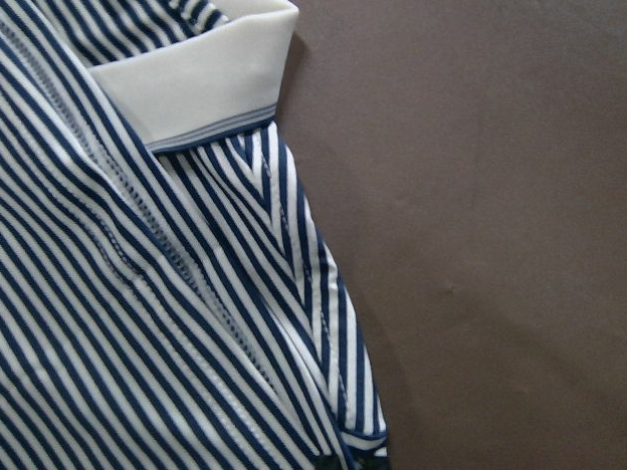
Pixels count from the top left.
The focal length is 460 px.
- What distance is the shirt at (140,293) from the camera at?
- about 6.6 in
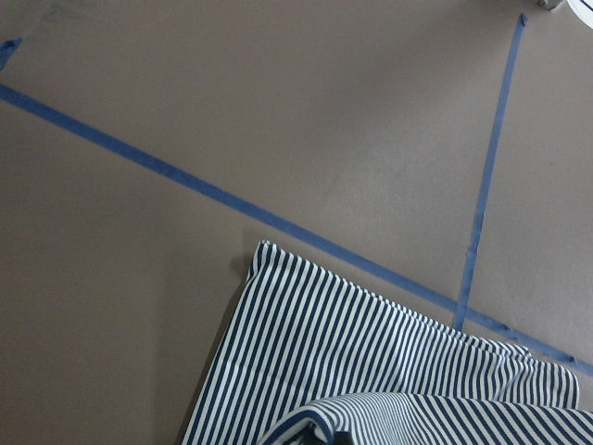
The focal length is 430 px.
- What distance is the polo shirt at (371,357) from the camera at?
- about 12.9 in
